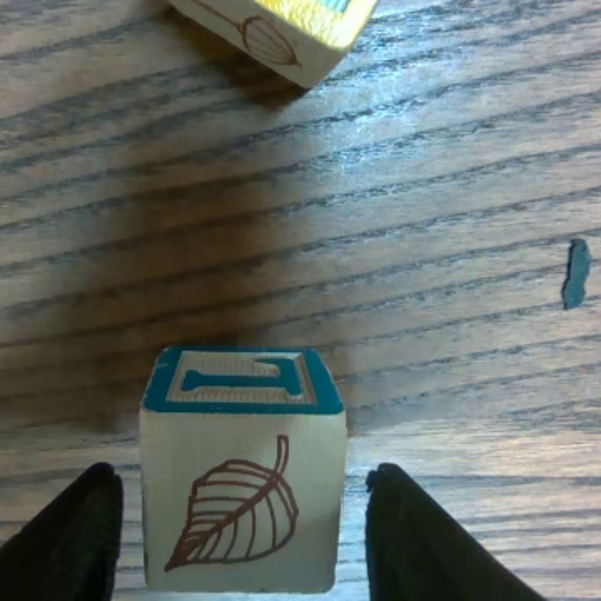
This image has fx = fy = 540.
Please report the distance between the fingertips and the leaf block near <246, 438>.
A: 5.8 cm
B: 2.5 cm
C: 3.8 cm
B
